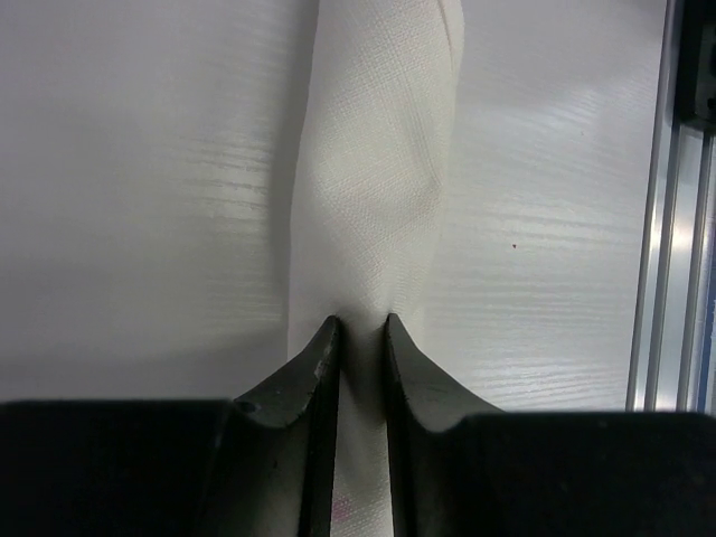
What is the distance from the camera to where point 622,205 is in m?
0.232

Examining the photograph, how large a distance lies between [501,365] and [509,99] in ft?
0.399

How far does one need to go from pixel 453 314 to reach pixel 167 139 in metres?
0.129

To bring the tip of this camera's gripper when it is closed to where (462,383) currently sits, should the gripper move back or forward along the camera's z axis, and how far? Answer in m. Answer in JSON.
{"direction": "forward", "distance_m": 0.044}

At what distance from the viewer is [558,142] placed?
0.211m

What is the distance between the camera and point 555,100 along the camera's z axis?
20.9 centimetres

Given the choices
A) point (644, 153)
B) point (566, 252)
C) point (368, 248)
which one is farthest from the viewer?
point (644, 153)

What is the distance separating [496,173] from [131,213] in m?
0.147

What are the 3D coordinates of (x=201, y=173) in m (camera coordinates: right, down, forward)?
(-0.054, -0.032, 0.145)

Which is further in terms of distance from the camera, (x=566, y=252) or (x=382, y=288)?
(x=566, y=252)

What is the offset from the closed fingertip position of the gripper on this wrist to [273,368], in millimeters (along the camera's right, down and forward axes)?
(-31, 17, 9)

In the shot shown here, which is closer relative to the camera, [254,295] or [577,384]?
[254,295]

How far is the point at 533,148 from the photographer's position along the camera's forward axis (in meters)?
0.205

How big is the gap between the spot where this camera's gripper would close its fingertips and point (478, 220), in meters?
0.079

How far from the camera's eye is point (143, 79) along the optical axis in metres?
0.137

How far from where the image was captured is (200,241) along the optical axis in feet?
0.479

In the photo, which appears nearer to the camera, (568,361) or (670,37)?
(568,361)

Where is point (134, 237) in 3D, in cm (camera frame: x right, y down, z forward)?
(-7.3, -1.0, 13.8)

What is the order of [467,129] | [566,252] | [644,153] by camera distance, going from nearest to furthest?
1. [467,129]
2. [566,252]
3. [644,153]

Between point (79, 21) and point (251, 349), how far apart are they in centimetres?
11.4

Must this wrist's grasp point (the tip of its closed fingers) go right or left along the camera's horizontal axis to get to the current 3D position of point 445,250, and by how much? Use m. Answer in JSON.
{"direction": "right", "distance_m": 0.036}

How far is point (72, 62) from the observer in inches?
5.07

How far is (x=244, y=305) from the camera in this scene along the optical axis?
6.02 inches

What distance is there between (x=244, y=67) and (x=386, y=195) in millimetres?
67

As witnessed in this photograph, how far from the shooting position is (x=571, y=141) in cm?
21.4

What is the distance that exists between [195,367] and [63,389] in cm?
3.8

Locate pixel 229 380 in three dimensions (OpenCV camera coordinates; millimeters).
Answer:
(-47, 38, 152)
